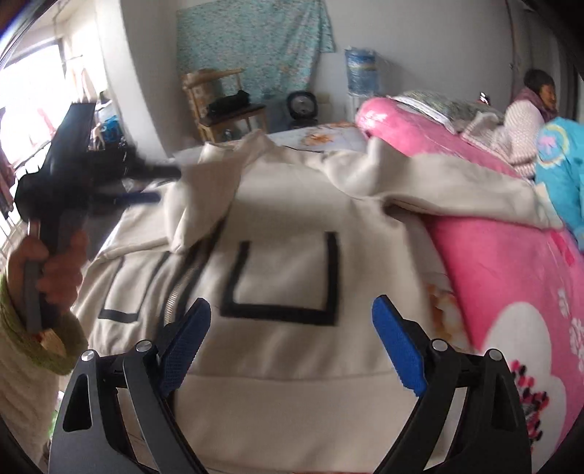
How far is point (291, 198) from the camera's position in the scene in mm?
326

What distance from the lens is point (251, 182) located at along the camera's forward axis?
0.38 m

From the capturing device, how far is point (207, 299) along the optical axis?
0.743 ft

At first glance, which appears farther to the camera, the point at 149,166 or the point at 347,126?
the point at 347,126

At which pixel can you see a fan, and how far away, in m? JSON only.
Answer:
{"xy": [301, 106], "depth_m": 1.547}

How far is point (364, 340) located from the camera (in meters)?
0.17

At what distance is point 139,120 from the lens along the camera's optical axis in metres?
1.25

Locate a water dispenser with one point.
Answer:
(360,73)

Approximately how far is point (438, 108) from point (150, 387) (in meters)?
0.76

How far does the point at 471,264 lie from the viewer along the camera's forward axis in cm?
20.5

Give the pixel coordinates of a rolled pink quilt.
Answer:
(511, 274)

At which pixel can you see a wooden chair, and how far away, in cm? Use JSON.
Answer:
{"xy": [242, 114], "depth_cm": 120.8}

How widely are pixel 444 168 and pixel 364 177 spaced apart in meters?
0.15

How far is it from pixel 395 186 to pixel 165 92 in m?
1.92

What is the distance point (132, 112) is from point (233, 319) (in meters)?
1.85

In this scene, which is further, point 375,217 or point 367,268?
point 375,217

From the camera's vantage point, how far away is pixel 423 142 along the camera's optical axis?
0.38 metres

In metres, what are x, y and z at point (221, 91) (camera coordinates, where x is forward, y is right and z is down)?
(1.583, -0.598, -1.317)

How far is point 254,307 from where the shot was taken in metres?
0.21

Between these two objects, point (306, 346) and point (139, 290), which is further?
point (139, 290)

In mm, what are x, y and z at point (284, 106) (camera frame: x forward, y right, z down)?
(1657, -41, -1146)
